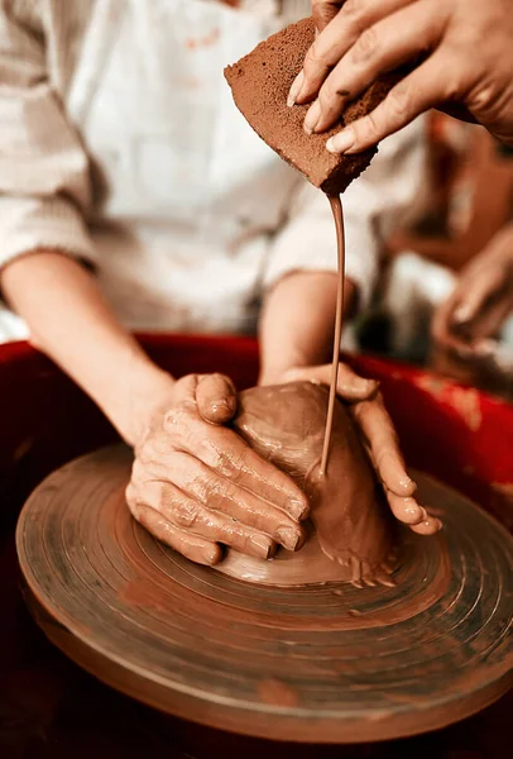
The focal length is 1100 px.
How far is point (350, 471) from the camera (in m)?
0.867
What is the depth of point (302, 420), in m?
0.869
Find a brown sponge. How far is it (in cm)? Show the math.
Pixel: (287, 122)
Endpoints: (254, 49), (351, 181)
Span in the image = √((351 - 254)² + (181 - 49)²) = 164 px
Real span ≈ 11.3 cm
Distance = focal length · real span / span in the image = 1100 · 11.3 / 164 = 75.8 cm
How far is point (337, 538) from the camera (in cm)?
85.3
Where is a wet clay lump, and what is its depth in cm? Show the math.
Pixel: (330, 493)
Endpoints: (284, 385), (345, 580)
Span in the image = √((345 - 284)² + (580 - 385)²) = 204 px
Real span ≈ 16.0 cm
Distance = focal length · real span / span in the image = 1100 · 16.0 / 204 = 86.3 cm
